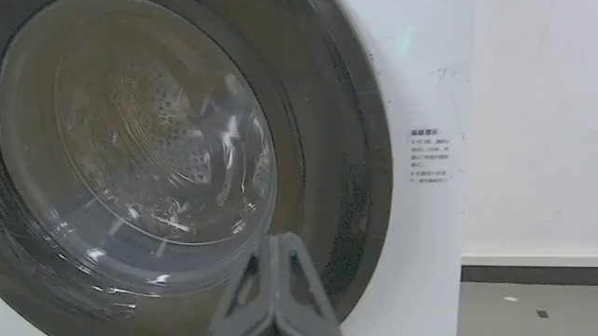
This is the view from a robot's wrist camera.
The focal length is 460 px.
Which is at less depth: pixel (42, 277) or pixel (136, 12)? Tell me briefly.
Answer: Pixel (136, 12) is closer.
Give me the range from the camera to pixel (148, 128). (in centimetres) Tell me briefly.
Answer: Maybe 48.3 centimeters.
From where the camera stands, is pixel (581, 109) or pixel (113, 74) closer? Tell me briefly.
Answer: The nearer one is pixel (113, 74).
